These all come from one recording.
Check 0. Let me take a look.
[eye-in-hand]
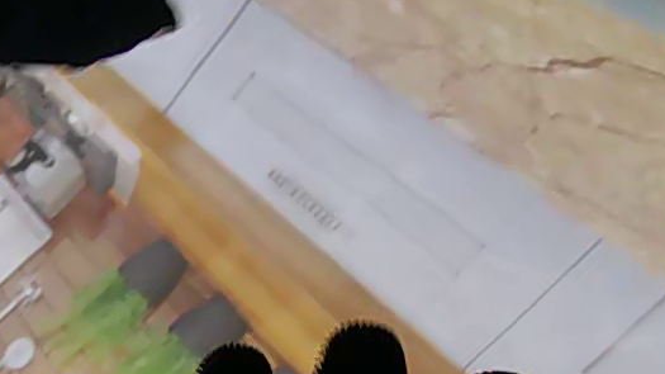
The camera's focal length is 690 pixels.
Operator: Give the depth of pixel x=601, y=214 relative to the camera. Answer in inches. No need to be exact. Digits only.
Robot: 19
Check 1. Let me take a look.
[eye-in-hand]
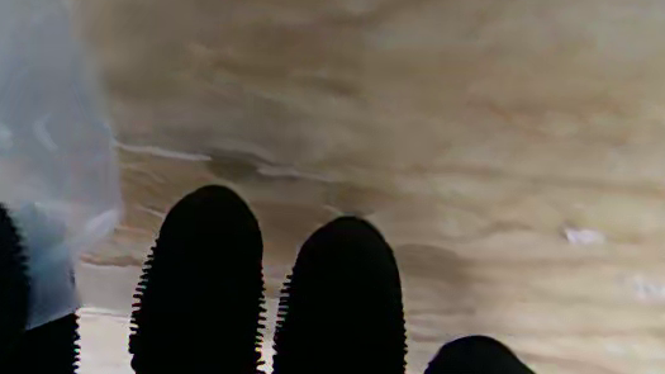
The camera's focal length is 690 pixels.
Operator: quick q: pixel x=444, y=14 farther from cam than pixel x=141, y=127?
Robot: Nope.
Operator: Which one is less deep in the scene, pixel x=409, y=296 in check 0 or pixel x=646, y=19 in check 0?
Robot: pixel x=646, y=19 in check 0
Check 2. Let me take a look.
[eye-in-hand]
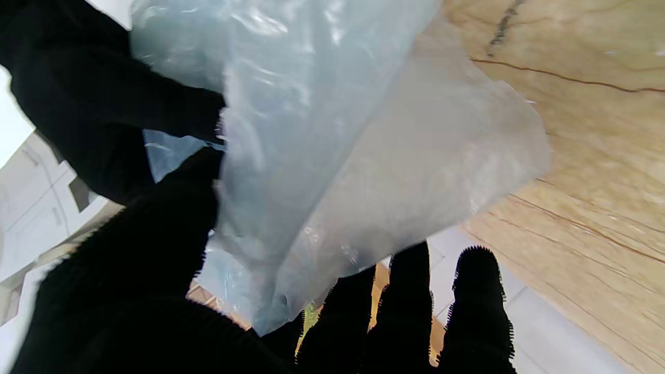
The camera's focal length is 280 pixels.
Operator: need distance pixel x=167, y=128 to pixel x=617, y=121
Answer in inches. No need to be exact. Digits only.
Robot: 8
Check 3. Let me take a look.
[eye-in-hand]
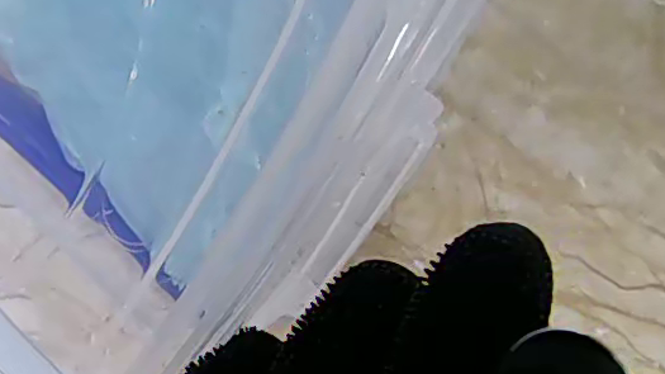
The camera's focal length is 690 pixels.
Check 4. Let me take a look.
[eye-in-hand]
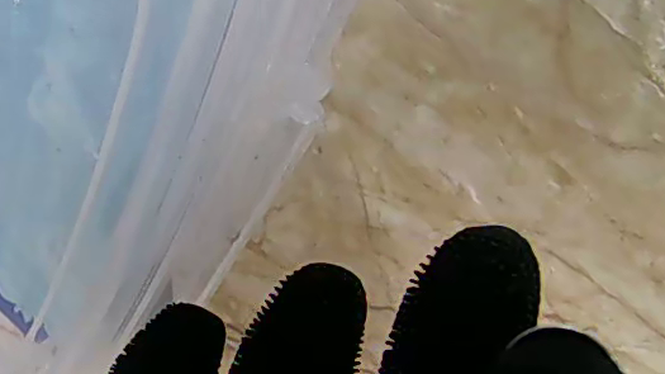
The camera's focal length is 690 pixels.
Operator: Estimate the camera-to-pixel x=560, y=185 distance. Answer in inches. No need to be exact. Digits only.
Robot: 7
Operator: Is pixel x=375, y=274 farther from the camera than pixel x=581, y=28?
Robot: Yep.
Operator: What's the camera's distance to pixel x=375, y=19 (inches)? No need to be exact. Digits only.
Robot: 7
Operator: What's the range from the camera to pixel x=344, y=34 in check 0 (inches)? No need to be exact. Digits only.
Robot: 22
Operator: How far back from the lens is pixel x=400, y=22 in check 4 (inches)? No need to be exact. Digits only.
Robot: 7
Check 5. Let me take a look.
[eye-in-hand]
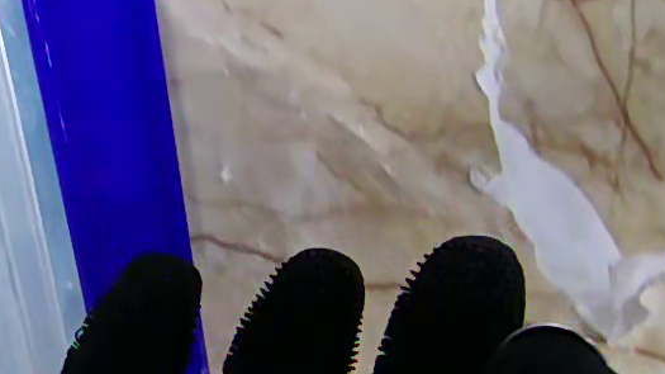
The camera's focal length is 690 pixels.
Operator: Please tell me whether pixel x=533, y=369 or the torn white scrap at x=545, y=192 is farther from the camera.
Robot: torn white scrap at x=545, y=192
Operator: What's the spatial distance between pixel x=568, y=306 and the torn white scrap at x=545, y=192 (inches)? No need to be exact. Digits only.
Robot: 1
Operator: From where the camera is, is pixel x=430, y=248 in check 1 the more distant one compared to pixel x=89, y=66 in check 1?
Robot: Yep.
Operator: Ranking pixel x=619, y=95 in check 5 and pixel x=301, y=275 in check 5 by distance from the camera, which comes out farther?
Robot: pixel x=619, y=95 in check 5
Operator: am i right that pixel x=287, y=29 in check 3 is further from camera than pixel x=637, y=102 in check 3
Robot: Yep.
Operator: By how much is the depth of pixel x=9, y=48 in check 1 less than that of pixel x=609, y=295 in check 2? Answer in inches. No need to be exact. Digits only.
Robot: 6
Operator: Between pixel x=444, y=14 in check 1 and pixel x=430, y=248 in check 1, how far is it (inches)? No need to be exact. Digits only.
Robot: 2
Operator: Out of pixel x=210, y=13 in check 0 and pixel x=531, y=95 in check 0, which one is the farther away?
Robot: pixel x=210, y=13 in check 0
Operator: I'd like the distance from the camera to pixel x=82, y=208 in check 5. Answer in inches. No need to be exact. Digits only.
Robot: 6
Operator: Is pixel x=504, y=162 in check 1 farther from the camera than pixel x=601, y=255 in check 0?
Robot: Nope.
